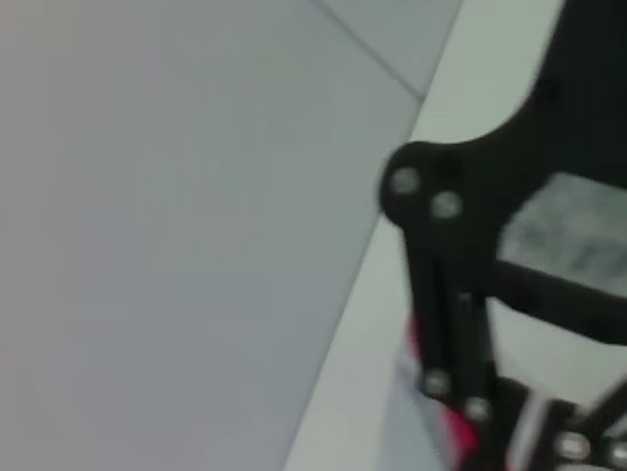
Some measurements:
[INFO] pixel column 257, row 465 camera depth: 21 in.
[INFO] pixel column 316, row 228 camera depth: 24 in.
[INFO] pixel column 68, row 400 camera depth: 19 in.
